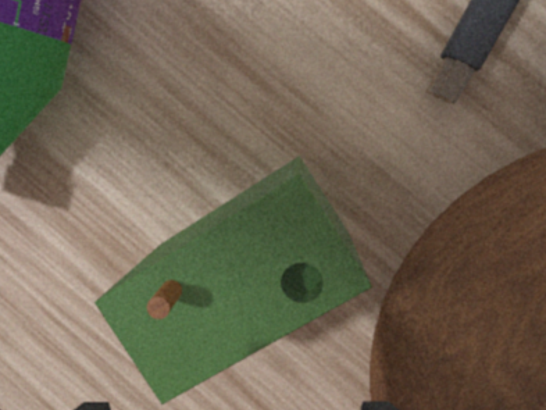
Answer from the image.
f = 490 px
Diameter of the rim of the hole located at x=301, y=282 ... 1.2 cm
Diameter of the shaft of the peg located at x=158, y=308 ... 0.6 cm
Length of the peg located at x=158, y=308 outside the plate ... 1.5 cm
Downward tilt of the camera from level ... 80°
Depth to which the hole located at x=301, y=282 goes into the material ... 1.0 cm
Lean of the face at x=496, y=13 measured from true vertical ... 88°
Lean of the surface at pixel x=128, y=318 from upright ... 90°
